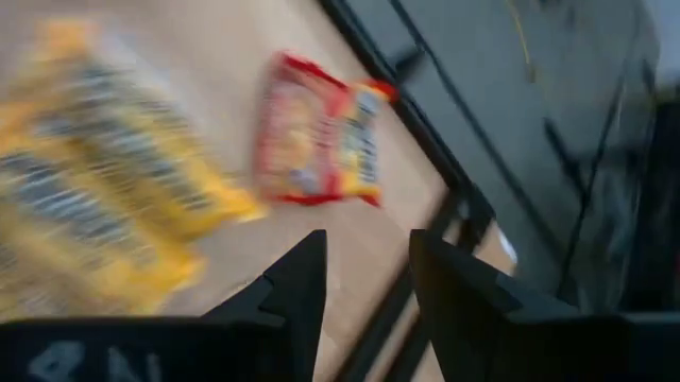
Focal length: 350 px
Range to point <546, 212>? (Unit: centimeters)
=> about 235.8 centimeters
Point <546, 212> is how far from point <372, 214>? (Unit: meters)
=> about 2.421 meters
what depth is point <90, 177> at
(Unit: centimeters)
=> about 17.2 centimeters
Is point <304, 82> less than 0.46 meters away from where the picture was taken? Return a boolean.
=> true
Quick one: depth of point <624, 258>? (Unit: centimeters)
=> about 302.0 centimeters
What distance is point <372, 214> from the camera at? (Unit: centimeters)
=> about 38.4 centimeters
